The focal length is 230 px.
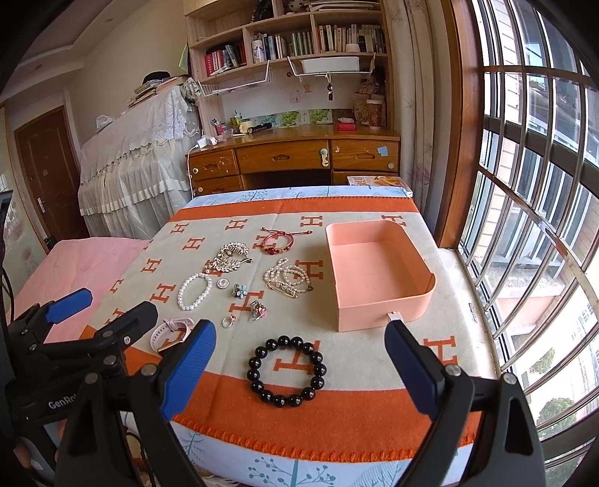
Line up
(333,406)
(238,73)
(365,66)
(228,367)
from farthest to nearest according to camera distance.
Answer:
1. (238,73)
2. (365,66)
3. (228,367)
4. (333,406)

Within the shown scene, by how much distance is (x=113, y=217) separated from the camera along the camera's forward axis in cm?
136.4

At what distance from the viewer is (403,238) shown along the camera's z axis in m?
0.34

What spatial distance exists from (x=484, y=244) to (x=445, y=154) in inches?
15.49

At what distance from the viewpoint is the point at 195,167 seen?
45.72 inches

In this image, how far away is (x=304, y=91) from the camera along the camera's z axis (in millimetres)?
1239

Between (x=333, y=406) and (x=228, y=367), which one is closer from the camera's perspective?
(x=333, y=406)

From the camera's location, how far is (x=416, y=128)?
81.4cm

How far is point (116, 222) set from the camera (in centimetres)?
138.6

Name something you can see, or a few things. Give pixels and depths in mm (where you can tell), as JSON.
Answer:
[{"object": "open pink tray", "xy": [385, 311], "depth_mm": 245}, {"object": "black bead bracelet", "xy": [286, 371]}]

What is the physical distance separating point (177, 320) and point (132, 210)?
1.52m

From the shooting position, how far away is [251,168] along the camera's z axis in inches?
44.57

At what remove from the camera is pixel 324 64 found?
875mm

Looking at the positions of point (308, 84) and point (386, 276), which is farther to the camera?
point (308, 84)

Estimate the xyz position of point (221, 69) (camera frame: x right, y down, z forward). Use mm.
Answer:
(-500, -1200, 1024)

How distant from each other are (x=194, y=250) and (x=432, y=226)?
99.6cm

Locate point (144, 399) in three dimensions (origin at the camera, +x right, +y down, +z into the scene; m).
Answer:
(-0.052, 0.047, 0.052)

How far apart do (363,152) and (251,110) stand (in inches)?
37.17
